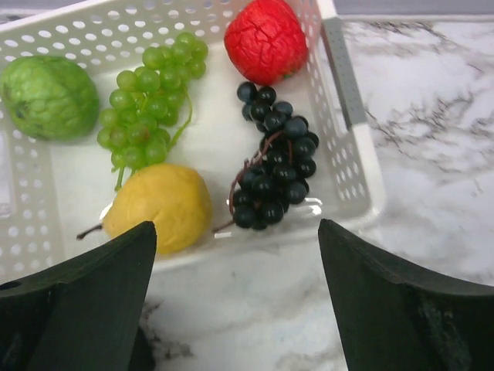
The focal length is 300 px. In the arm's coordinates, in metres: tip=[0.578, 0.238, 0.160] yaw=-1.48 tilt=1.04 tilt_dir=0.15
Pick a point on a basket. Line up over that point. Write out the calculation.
Basket: at (55, 185)
Where the gripper would land: (253, 231)
Offset right in the image ≈ -0.199 m
Offset up in the image ≈ 0.048 m
Image right, in the arm's axes = (cos(yaw), sin(yaw)) = (cos(-1.48), sin(-1.48)) = (0.091, -0.996)
Image up, in the arm's axes = (-sin(yaw), cos(yaw)) = (0.996, 0.091)
Move = offset right × image right + offset up × image up = -0.199 × (0.091, -0.996) + 0.048 × (0.996, 0.091) = (0.030, 0.203) m
Goal = tip + move = (0.578, 0.238) + (0.030, 0.203) = (0.608, 0.441) m
Length of the move = √(0.030² + 0.203²) = 0.205 m
Already lined up (within 0.02 m)? 0.205 ≥ 0.02, so no
